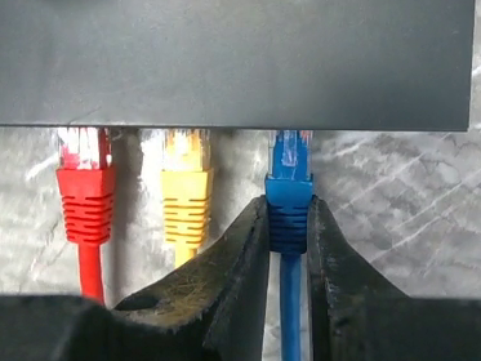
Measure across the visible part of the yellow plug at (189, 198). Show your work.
Actual span ≈ 1.3 cm
Opposite edges: (163, 198), (210, 198)
Span in pixels = 210 - 163 = 47 px
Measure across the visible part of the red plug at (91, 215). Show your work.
Actual span ≈ 1.2 cm
Opposite edges: (65, 215), (111, 215)
Span in pixels = 111 - 65 = 46 px
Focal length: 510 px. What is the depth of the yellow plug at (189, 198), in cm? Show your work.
Depth = focal length · actual span / span in pixels = 510 · 1.3 / 47 = 14.1 cm
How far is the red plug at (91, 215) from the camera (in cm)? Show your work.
Depth = focal length · actual span / span in pixels = 510 · 1.2 / 46 = 13.3 cm
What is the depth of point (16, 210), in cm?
15.7
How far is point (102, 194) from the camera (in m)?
0.142
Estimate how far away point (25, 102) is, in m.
0.125
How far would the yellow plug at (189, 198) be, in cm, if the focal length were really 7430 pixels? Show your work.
Depth = focal length · actual span / span in pixels = 7430 · 1.3 / 47 = 205.5 cm
